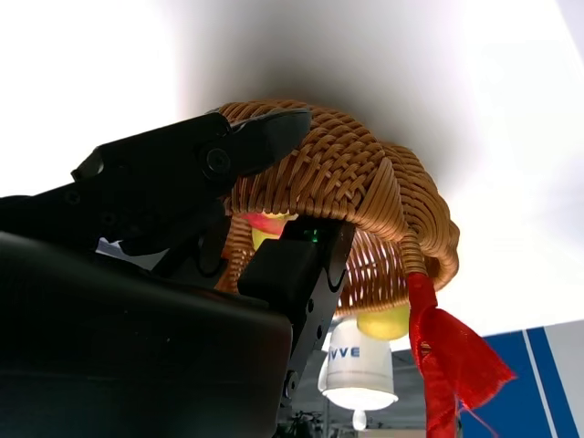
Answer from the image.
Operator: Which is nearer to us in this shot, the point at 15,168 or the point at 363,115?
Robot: the point at 363,115
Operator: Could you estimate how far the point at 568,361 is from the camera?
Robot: about 77.3 cm
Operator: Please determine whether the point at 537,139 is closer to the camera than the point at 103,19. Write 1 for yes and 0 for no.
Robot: 0
